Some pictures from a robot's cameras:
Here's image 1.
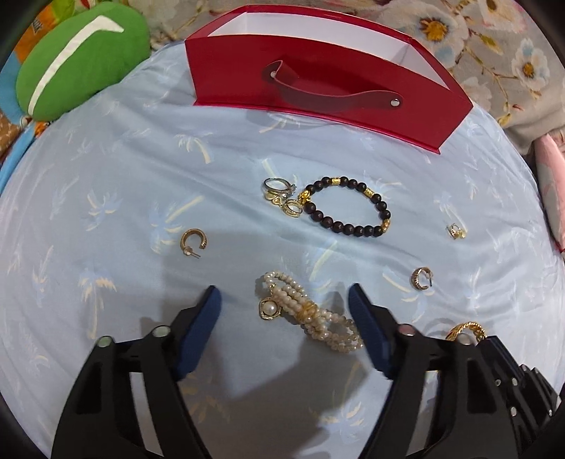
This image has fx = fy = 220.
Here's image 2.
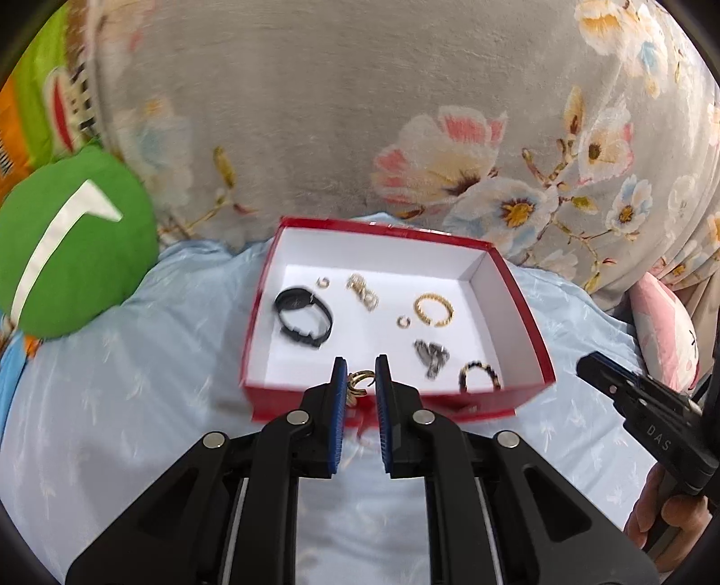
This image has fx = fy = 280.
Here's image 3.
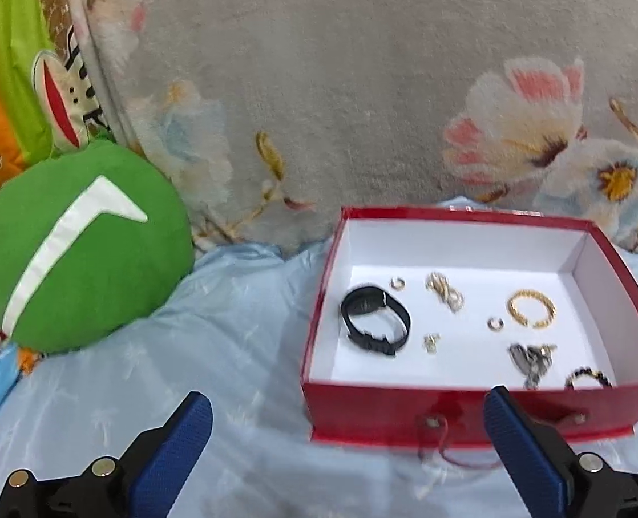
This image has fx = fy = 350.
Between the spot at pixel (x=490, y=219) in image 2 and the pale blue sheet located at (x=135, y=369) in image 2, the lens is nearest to the pale blue sheet located at (x=135, y=369) in image 2.
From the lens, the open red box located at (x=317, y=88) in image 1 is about 0.186 m away.
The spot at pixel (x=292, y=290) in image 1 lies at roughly 0.118 m from the camera.
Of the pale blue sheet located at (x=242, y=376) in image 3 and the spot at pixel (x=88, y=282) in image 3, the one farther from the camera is the spot at pixel (x=88, y=282) in image 3.
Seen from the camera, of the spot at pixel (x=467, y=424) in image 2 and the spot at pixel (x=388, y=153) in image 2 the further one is the spot at pixel (x=388, y=153) in image 2.
